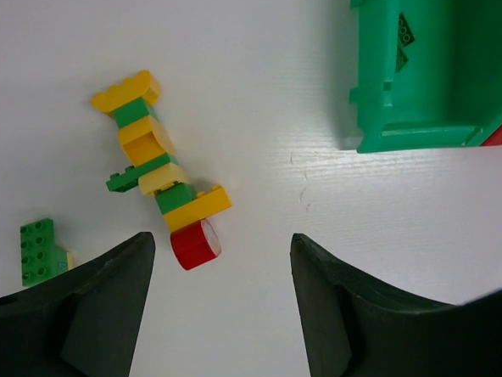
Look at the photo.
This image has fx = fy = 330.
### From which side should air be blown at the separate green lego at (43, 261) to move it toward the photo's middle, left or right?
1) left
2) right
1) left

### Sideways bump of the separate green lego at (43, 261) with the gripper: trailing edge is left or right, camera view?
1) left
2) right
2) right

